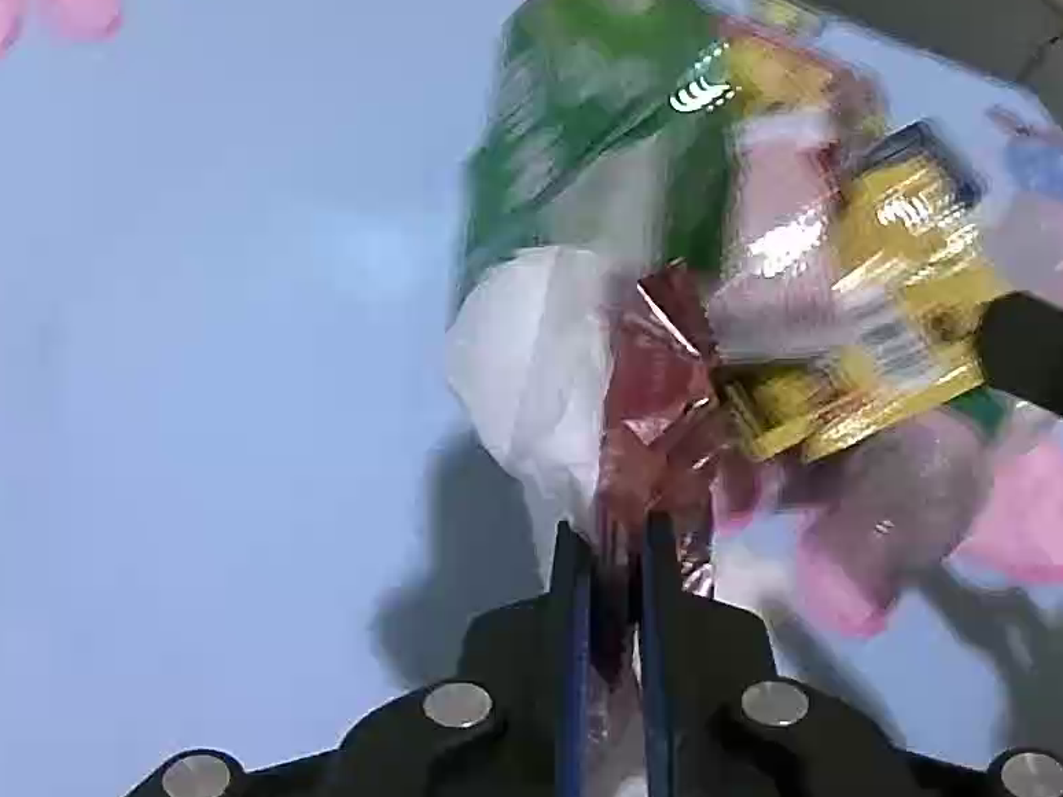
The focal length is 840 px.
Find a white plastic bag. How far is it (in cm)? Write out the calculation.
Pixel: (532, 368)
Edge pixels: (514, 475), (543, 246)
Size in pixels = sqrt((543 - 514)**2 + (475 - 246)**2) = 231 px
Physical size ~ 3.5 cm
Distance = focal length * physical size / size in pixels = 840 * 3.5 / 231 = 12.7 cm
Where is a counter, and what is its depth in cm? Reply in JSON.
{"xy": [70, 231], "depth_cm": 18.7}
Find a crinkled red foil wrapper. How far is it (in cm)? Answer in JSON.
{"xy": [654, 395], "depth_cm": 12.1}
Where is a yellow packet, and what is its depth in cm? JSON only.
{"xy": [876, 324], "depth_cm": 24.0}
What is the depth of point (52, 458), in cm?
15.4
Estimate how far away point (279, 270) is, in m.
0.21
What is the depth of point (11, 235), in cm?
17.7
